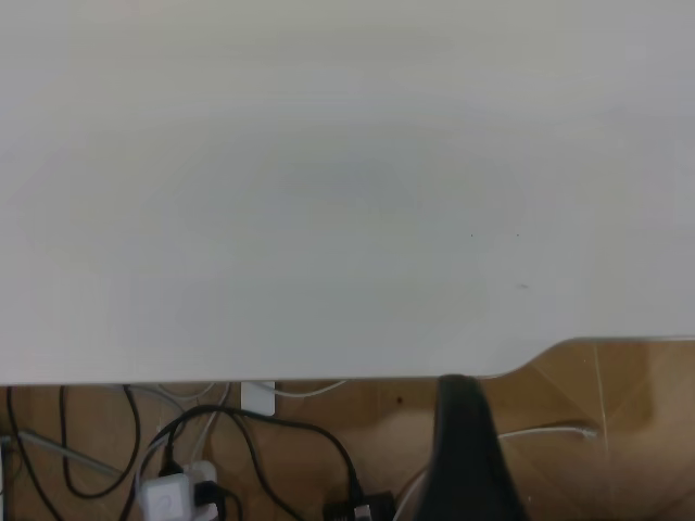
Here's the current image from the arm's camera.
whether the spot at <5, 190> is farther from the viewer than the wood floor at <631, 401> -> Nope
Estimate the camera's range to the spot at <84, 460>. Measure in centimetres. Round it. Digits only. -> 133
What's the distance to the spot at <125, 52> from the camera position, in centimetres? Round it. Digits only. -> 50
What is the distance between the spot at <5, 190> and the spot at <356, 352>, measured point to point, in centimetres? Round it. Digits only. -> 27
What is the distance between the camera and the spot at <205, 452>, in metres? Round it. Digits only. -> 1.29
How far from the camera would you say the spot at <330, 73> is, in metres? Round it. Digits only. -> 0.49
